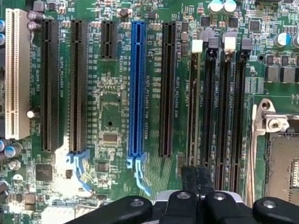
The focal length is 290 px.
- line length the long blue connector near (x=135, y=92) to the white connector near (x=13, y=73): 8 cm
- point (x=279, y=130) ↔ point (x=161, y=122) distance: 8 cm
- camera range to the long blue connector near (x=135, y=92): 19 cm
- the white connector near (x=13, y=73) depth value: 19 cm
- range point (x=31, y=191) to point (x=235, y=101): 16 cm
- distance from camera to point (x=79, y=211): 21 cm
